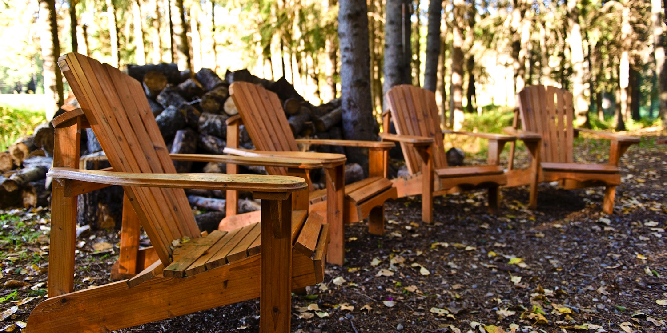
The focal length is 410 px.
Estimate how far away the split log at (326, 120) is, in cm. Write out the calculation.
Endpoints: (314, 125), (342, 111)
Real size ~ 37.0 cm
Size in pixels = sqrt((342 - 314)**2 + (125 - 111)**2) = 31 px
Distance = focal length * real size / size in pixels = 410 * 37.0 / 31 = 489.4 cm
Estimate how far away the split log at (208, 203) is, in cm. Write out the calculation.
Endpoints: (188, 200), (225, 206)
Real size ~ 34.4 cm
Size in pixels = sqrt((225 - 188)**2 + (206 - 200)**2) = 37 px
Distance = focal length * real size / size in pixels = 410 * 34.4 / 37 = 381.2 cm
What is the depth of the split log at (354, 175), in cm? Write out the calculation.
Endpoints: (351, 163), (351, 183)
Real size ~ 22.5 cm
Size in pixels = 183 - 163 = 20 px
Distance = focal length * real size / size in pixels = 410 * 22.5 / 20 = 461.2 cm
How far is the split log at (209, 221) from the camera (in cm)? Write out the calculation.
Endpoints: (194, 216), (225, 216)
Real size ~ 24.5 cm
Size in pixels = 225 - 194 = 31 px
Distance = focal length * real size / size in pixels = 410 * 24.5 / 31 = 324.0 cm
